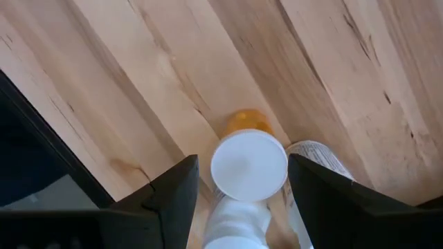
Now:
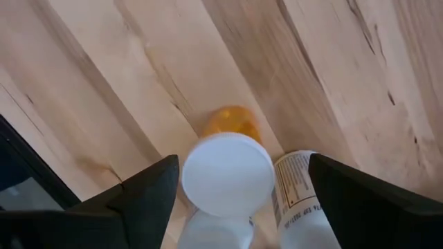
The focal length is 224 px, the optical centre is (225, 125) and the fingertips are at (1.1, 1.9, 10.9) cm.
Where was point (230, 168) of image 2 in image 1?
[251, 158]
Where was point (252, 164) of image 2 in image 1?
[269, 155]
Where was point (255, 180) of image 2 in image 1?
[271, 167]
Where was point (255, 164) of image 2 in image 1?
[271, 155]
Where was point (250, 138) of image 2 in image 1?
[266, 133]
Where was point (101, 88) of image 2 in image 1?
[134, 98]
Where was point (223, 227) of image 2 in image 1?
[246, 210]
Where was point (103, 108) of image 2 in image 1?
[135, 115]
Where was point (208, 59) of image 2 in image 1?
[225, 68]
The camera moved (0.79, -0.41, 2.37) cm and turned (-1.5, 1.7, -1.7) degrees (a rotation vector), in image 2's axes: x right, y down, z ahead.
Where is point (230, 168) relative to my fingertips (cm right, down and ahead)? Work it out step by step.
Match in image 1: (251, 158)
Lens distortion: small
Without the rotation = (251, 158) rotated by (1.5, -1.7, 1.7) degrees = (243, 153)
Shift in y = 153 - 168 = -15 px
Pixels from centre = 153 - 125 = 28 px
Depth = (focal length · move down - pixels from centre · move ahead) / shift = (224 · (-0.41) - 28 · 2.37) / (-15) = (-91.84 - 66.36) / (-15) = -158.2 / (-15) = 10.5 cm
Right of the camera = (x - centre x) · depth / focal length = (230 - 225) · 10.5 / 224 = 0.2 cm
Down from the camera = (y - centre y) · depth / focal length = (168 - 125) · 10.5 / 224 = 2.0 cm
Offset = (right, down, depth) - fingertips = (0.2, 2.0, 10.5) - (1.1, 1.9, 10.9) = (-0.9, 0.1, -0.4) cm
Is that point where the fingertips would close? yes
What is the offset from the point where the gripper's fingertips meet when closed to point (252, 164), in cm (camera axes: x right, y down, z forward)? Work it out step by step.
Match in image 1: (269, 155)
Lens distortion: small
Without the rotation = (269, 155) rotated by (1.5, -1.7, 1.7) degrees = (261, 150)
Shift in y = 150 - 164 = -14 px
Pixels from centre = 150 - 125 = 25 px
Depth = (focal length · move down - pixels from centre · move ahead) / shift = (224 · (-0.41) - 25 · 2.37) / (-14) = (-91.84 - 59.25) / (-14) = -151.09 / (-14) = 10.8 cm
Right of the camera = (x - centre x) · depth / focal length = (252 - 225) · 10.8 / 224 = 1.3 cm
Down from the camera = (y - centre y) · depth / focal length = (164 - 125) · 10.8 / 224 = 1.9 cm
Offset = (right, down, depth) - fingertips = (1.3, 1.9, 10.8) - (1.1, 1.9, 10.9) = (0.2, 0.0, -0.1) cm
Is that point where the fingertips would close? yes
